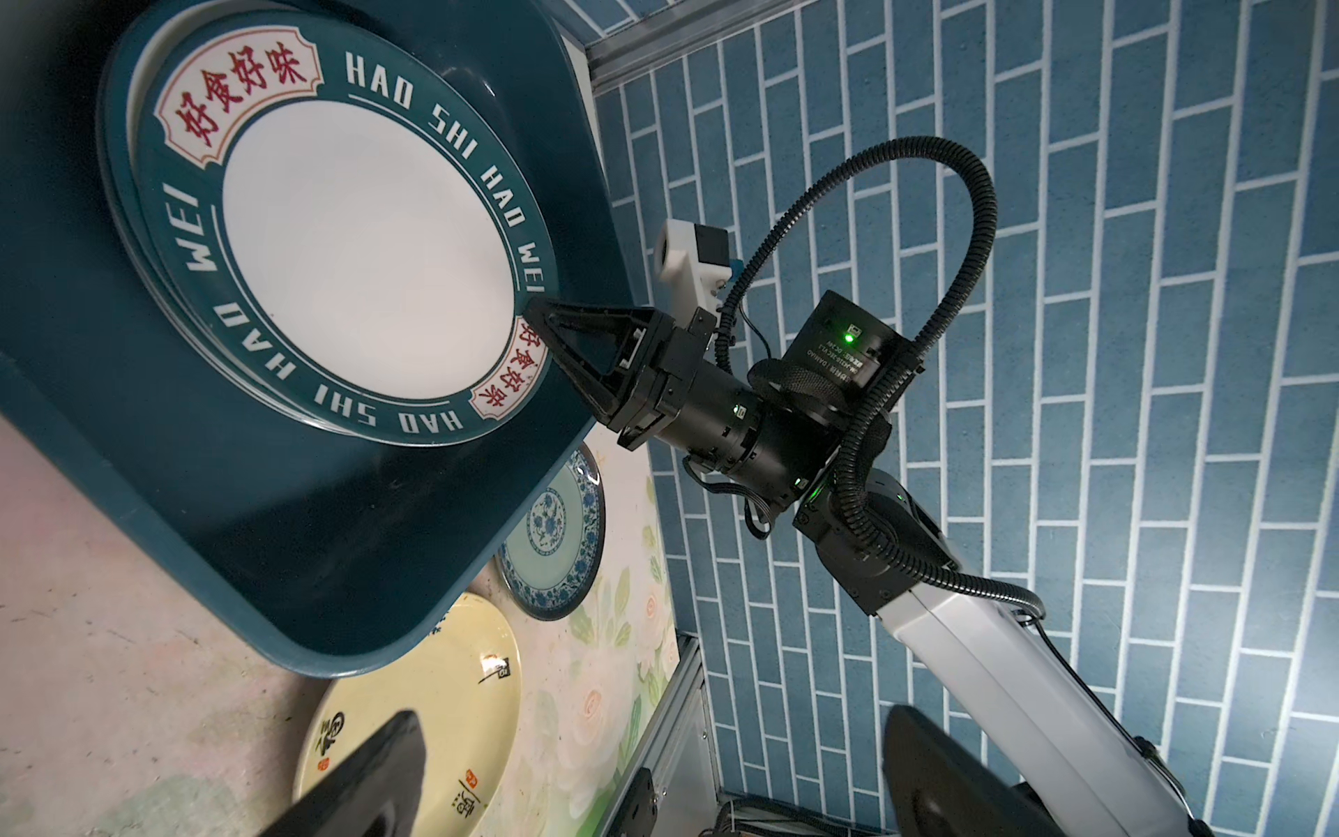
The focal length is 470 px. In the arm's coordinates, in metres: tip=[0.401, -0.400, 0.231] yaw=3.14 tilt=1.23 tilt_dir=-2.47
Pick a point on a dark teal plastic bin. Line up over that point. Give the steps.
Dark teal plastic bin: pixel (290, 543)
Spot straight below the gripper: (140, 645)
Offset right in the image ≈ 0.046 m
Offset up in the image ≈ 0.035 m
Image right, in the arm's axes = (cos(yaw), sin(yaw)) = (cos(3.14), sin(3.14)) = (-1.000, 0.002)
Image up, in the arm's axes = (-sin(yaw), cos(yaw)) = (-0.002, -1.000)
Move = offset right * image right + offset up * image up = 0.046 * (-1.000, 0.002) + 0.035 * (-0.002, -1.000) = (-0.046, -0.035) m
Target = tip + move = (0.401, -0.400) + (-0.046, -0.035) = (0.355, -0.435) m
Distance to move = sqrt((-0.046)^2 + (-0.035)^2) = 0.058 m
Lined up already (within 0.02 m)? 0.058 >= 0.02, so no
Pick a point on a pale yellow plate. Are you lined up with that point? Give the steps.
Pale yellow plate: pixel (434, 710)
Spot straight below the gripper: (140, 645)
Offset right in the image ≈ 0.144 m
Offset up in the image ≈ -0.064 m
Image right, in the arm's axes = (cos(yaw), sin(yaw)) = (cos(3.14), sin(3.14)) = (-1.000, 0.002)
Image up, in the arm's axes = (-sin(yaw), cos(yaw)) = (-0.002, -1.000)
Move = offset right * image right + offset up * image up = 0.144 * (-1.000, 0.002) + (-0.064) * (-0.002, -1.000) = (-0.144, 0.064) m
Target = tip + move = (0.401, -0.400) + (-0.144, 0.064) = (0.257, -0.336) m
Distance to move = sqrt((-0.144)^2 + 0.064^2) = 0.158 m
Lined up (within 0.02 m)? 0.158 >= 0.02, so no
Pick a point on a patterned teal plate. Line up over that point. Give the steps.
Patterned teal plate: pixel (555, 536)
Spot straight below the gripper: (140, 645)
Offset right in the image ≈ 0.258 m
Offset up in the image ≈ 0.039 m
Image right, in the arm's axes = (cos(yaw), sin(yaw)) = (cos(3.14), sin(3.14)) = (-1.000, 0.002)
Image up, in the arm's axes = (-sin(yaw), cos(yaw)) = (-0.002, -1.000)
Move = offset right * image right + offset up * image up = 0.258 * (-1.000, 0.002) + 0.039 * (-0.002, -1.000) = (-0.258, -0.038) m
Target = tip + move = (0.401, -0.400) + (-0.258, -0.038) = (0.143, -0.438) m
Distance to move = sqrt((-0.258)^2 + (-0.038)^2) = 0.261 m
Lined up already (within 0.02 m)? 0.261 >= 0.02, so no
